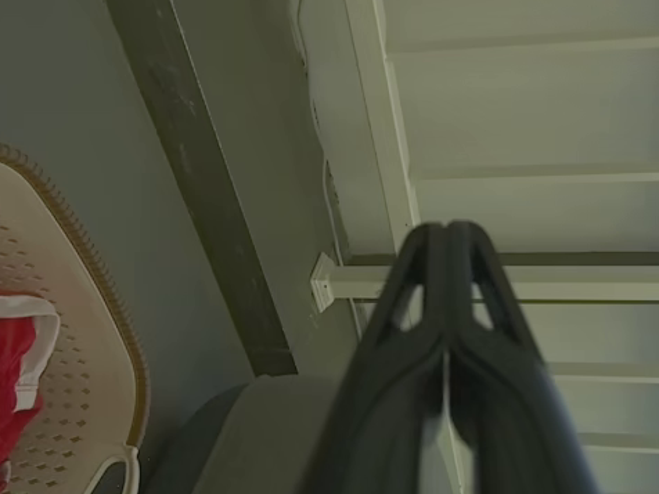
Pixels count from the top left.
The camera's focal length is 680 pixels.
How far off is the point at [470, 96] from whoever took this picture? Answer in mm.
It's 1073 millimetres away.

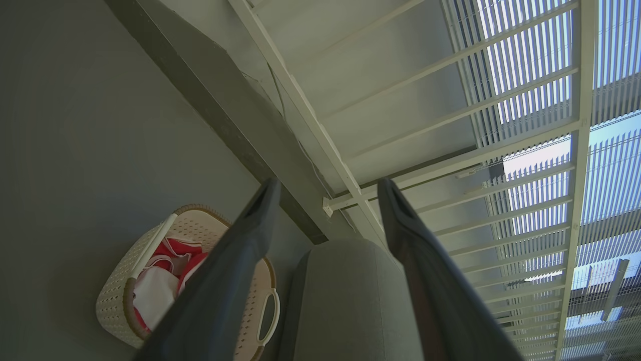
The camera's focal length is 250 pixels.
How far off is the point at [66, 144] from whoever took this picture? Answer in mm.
It's 405 millimetres away.

